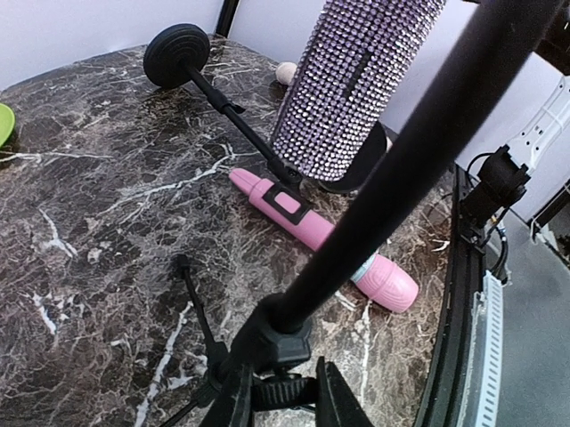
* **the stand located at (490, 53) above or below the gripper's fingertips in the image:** Above
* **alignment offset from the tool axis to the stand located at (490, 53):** Right: 2.9 centimeters, up: 9.5 centimeters
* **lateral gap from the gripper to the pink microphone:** Right: 9.6 centimeters
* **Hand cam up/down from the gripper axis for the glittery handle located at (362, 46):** Up
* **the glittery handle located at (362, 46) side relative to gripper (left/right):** Right
